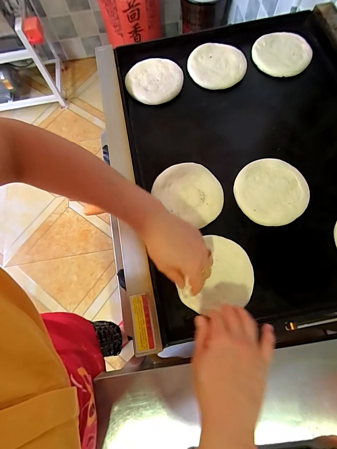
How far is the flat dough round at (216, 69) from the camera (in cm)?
53.9
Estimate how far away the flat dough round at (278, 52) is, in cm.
54.4
